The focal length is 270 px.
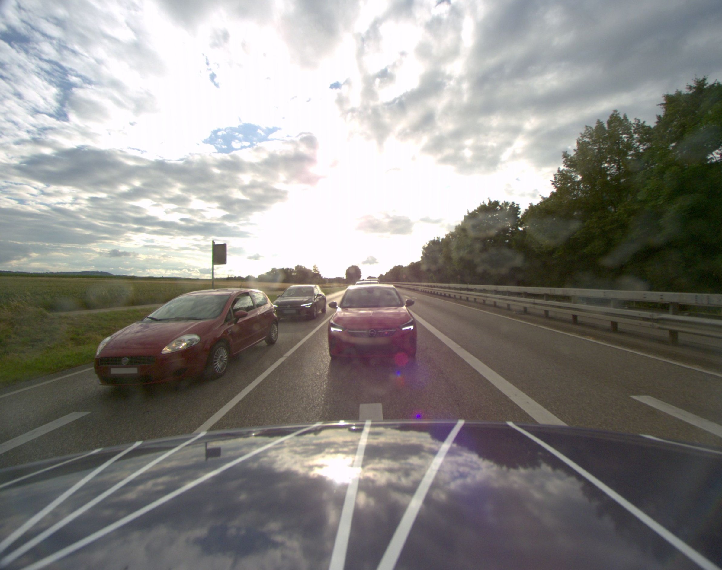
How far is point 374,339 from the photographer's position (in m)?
4.75

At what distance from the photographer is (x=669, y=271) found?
15455 mm

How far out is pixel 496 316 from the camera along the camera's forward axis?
1140cm

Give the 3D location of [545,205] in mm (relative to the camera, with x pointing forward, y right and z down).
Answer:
(22588, 15497, -6616)

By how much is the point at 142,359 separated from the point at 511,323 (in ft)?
32.8

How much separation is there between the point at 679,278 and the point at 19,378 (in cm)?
2707

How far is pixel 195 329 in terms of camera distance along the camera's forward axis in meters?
4.64

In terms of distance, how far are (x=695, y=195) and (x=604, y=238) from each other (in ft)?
18.6

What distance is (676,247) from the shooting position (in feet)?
50.4

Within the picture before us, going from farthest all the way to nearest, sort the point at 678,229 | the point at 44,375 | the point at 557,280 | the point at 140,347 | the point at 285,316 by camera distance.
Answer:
the point at 557,280 > the point at 678,229 > the point at 285,316 > the point at 44,375 > the point at 140,347

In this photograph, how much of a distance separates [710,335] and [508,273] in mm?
35673

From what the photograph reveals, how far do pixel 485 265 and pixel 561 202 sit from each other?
1784cm

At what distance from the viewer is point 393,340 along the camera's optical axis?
4743 mm

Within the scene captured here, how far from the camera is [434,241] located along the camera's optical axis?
7119 cm

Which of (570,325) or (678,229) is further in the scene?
(678,229)

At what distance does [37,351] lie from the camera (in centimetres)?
802

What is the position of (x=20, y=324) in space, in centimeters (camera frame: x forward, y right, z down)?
(884, -1054, 122)

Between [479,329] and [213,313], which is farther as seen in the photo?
[479,329]

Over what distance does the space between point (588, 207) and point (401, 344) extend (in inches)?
919

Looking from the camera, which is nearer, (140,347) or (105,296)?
(140,347)

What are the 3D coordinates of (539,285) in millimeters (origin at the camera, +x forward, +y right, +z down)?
(30465, 20173, 7)

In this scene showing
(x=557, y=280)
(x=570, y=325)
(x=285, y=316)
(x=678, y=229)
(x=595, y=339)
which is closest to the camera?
(x=595, y=339)

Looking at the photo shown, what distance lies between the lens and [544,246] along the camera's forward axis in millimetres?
21840
